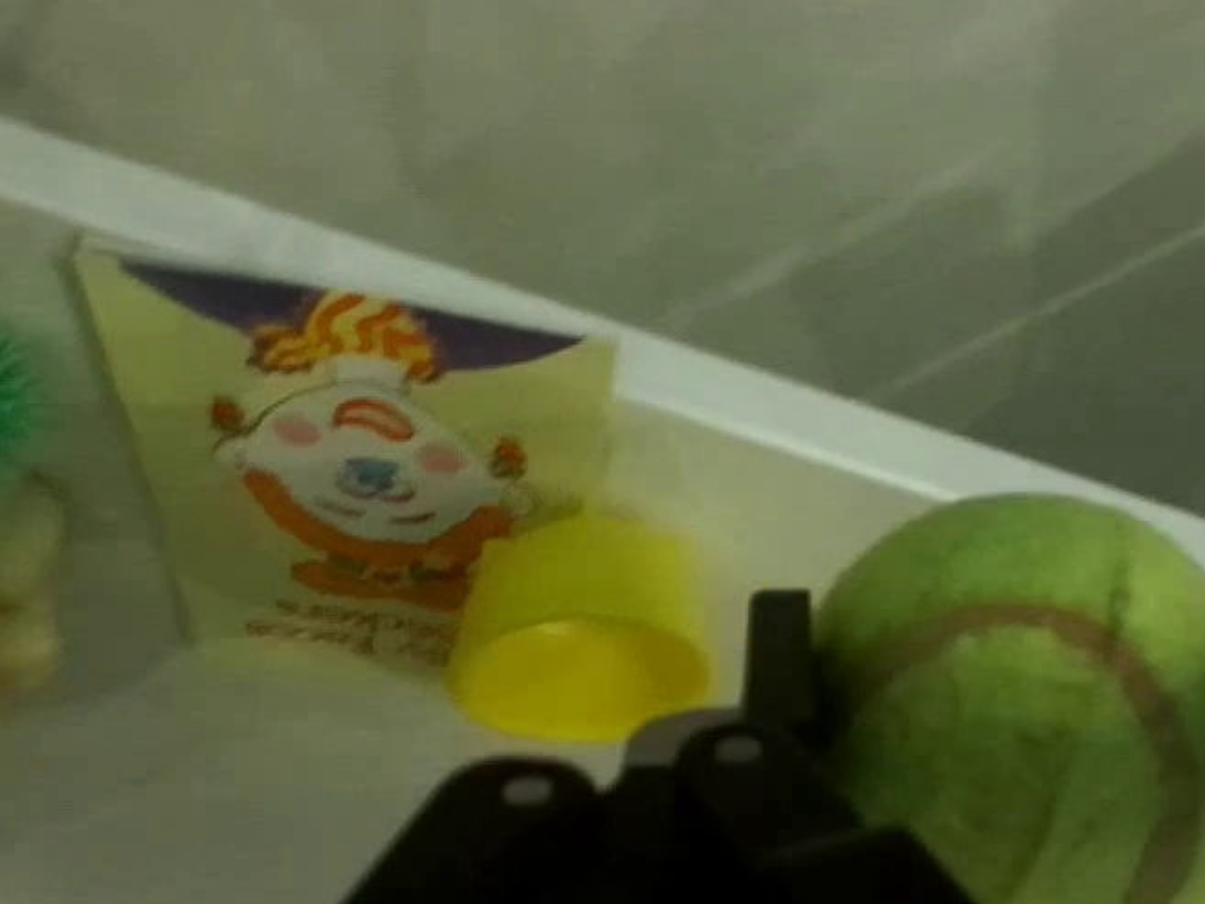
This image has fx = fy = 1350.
Query: How wide is the yellow cup, so I know how far to open the claw?
1. 5.2 centimeters 2. 10.6 centimeters
Result: 1
Query: distance from the yellow cup at (576,657) to the fuzzy yellow-green tennis ball at (1033,644)?
1. 8.3 centimeters 2. 16.2 centimeters
Result: 2
Query: Which has the larger distance to the camera, the yellow cup or the fuzzy yellow-green tennis ball?
1. the yellow cup 2. the fuzzy yellow-green tennis ball
Result: 1
